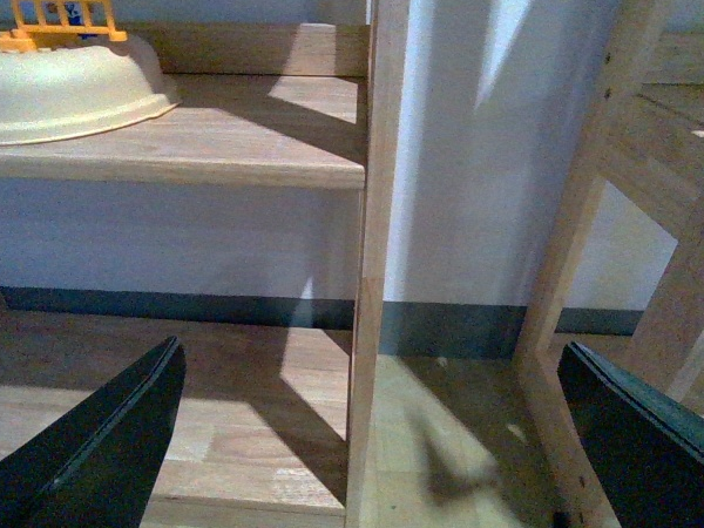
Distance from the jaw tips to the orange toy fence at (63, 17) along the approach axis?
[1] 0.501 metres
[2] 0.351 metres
2
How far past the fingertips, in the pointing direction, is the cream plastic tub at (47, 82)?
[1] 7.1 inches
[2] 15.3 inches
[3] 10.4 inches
3
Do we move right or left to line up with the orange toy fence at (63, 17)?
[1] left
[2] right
1
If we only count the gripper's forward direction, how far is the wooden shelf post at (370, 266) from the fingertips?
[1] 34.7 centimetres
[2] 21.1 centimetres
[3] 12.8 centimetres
2
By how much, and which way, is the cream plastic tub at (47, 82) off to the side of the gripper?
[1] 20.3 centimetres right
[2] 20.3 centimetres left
2
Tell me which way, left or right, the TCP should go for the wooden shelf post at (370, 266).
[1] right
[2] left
1
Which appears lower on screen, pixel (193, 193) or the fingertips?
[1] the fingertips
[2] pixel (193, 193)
1
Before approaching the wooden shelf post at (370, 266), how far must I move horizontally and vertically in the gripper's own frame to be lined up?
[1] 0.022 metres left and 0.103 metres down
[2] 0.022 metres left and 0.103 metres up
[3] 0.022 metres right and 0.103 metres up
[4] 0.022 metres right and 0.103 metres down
4
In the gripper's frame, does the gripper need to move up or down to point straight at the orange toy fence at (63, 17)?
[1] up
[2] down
1
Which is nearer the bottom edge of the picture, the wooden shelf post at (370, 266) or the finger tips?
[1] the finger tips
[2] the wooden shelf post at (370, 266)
1
